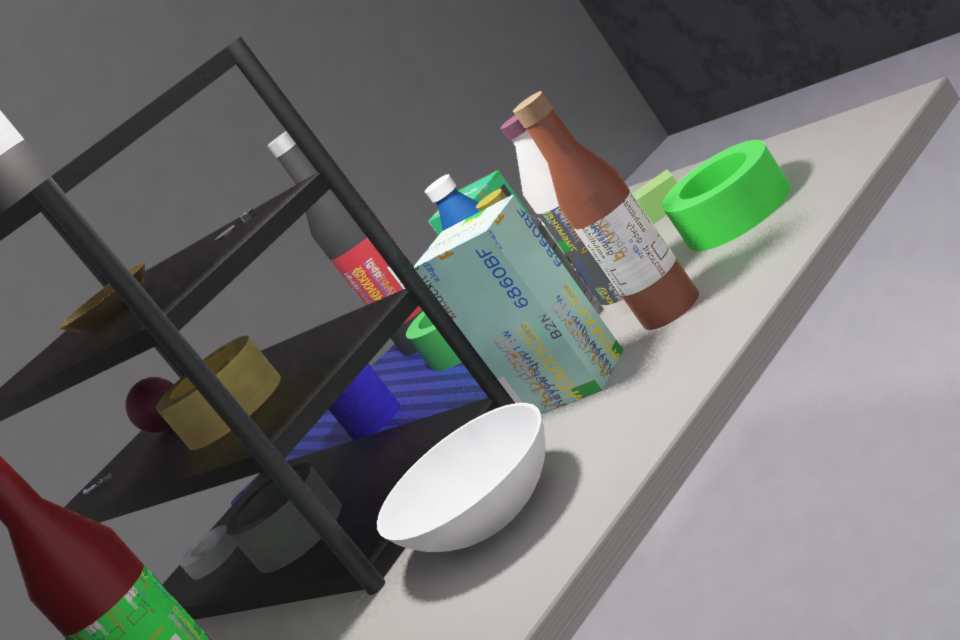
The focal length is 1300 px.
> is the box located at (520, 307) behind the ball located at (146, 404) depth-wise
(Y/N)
N.
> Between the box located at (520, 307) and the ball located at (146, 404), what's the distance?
0.42 m.
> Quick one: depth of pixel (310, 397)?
1.08 m.
